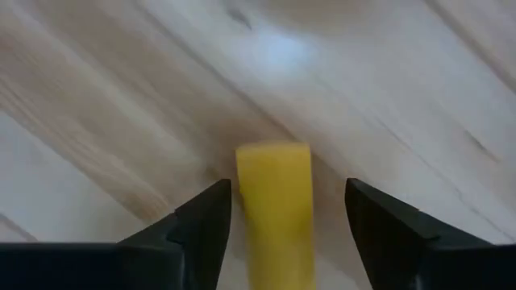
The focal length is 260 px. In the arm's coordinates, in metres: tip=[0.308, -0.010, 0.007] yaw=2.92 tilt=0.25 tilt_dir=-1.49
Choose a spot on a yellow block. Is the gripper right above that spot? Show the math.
Yellow block: at (272, 163)
Spot straight below the gripper: (287, 191)
Gap right in the picture ≈ -0.005 m
Gap up in the picture ≈ 0.014 m
Picture right, in the arm's axes = (cos(yaw), sin(yaw)) = (cos(2.92), sin(2.92)) = (-0.976, 0.220)
Picture up, in the arm's axes = (-sin(yaw), cos(yaw)) = (-0.220, -0.976)
Move = gap right * picture right + gap up * picture up = -0.005 * (-0.976, 0.220) + 0.014 * (-0.220, -0.976) = (0.002, -0.015) m
New position = tip + move = (0.308, -0.010) + (0.002, -0.015) = (0.310, -0.025) m
Length of the move = sqrt(0.002^2 + (-0.015)^2) = 0.015 m
Lined up (within 0.02 m)? 0.015 < 0.02, so yes
